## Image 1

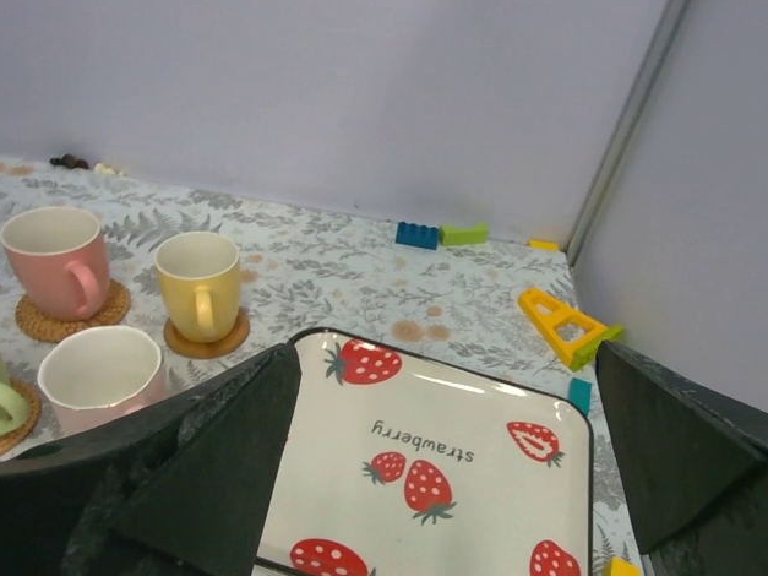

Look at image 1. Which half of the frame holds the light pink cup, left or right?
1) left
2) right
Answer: 1) left
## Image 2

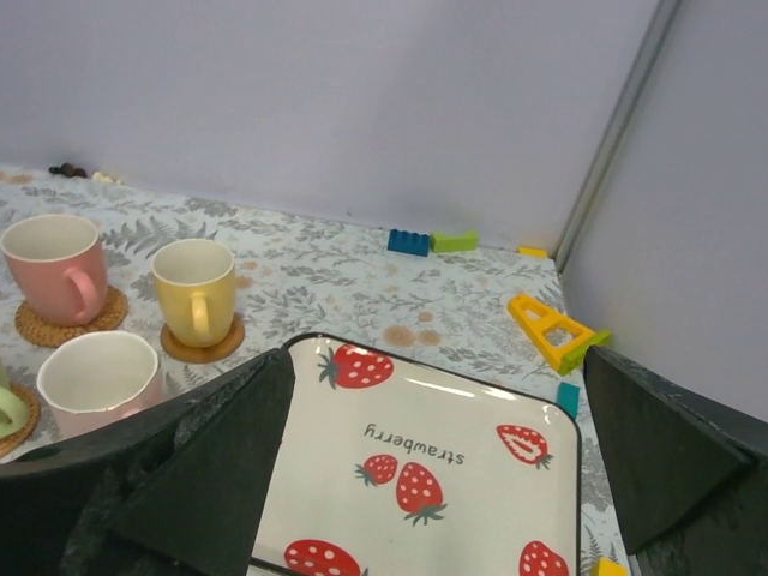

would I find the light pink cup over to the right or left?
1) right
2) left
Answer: 2) left
